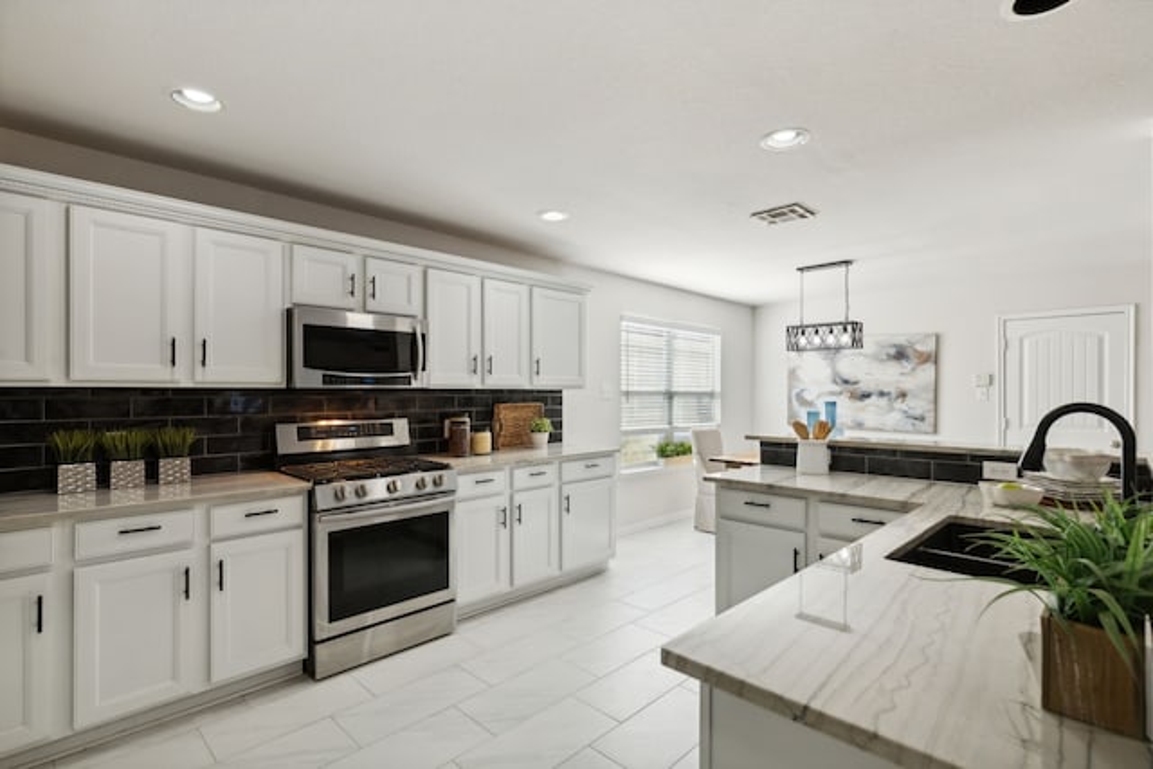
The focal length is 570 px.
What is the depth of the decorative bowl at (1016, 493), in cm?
211.7
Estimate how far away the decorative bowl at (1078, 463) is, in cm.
191.8
